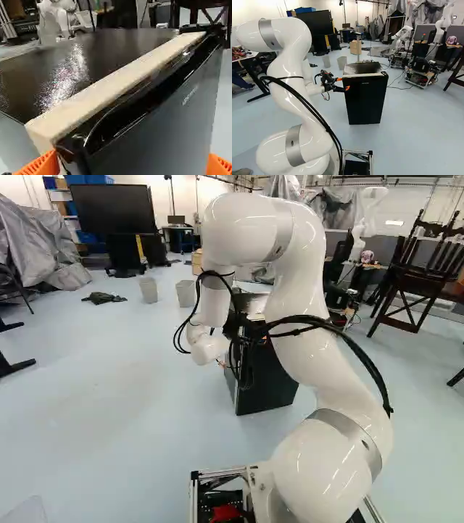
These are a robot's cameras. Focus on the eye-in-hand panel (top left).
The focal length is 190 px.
[INFO] 3D distance between the door at pixel column 158, row 154 and pixel column 73, row 99: 0.15 metres
[INFO] the door at pixel column 158, row 154 camera distance: 0.27 metres
[INFO] far object pixel column 73, row 99 vs pixel column 74, row 47: pixel column 74, row 47
[INFO] depth of pixel column 139, row 67: 0.30 metres
[INFO] closer: pixel column 117, row 77 or pixel column 202, row 110: pixel column 117, row 77
